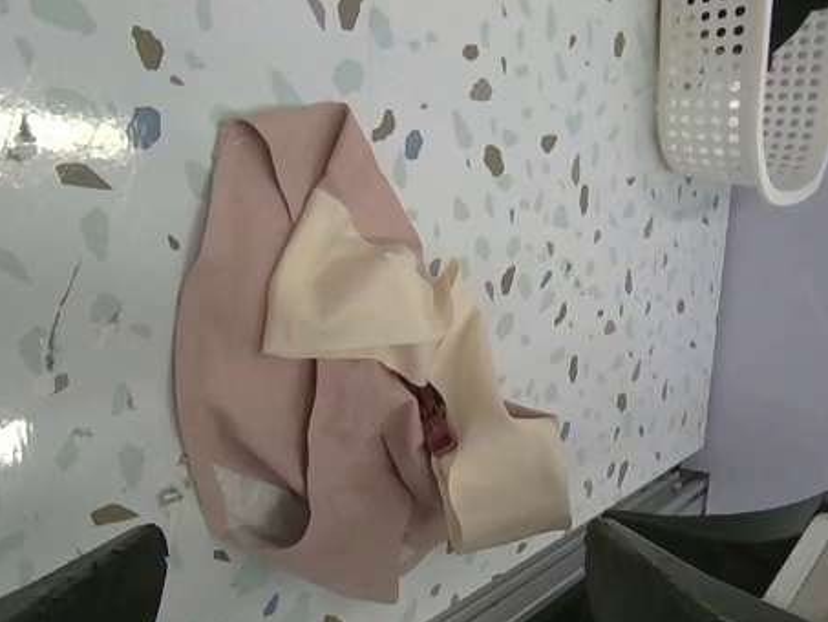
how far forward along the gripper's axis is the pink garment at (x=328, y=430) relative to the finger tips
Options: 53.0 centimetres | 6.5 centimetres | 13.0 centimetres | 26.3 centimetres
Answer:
13.0 centimetres
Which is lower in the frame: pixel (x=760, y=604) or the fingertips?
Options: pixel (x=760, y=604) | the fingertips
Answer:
pixel (x=760, y=604)
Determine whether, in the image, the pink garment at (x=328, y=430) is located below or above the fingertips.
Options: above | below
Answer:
above
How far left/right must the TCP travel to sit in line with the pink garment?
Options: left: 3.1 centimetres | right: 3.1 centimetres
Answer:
left: 3.1 centimetres
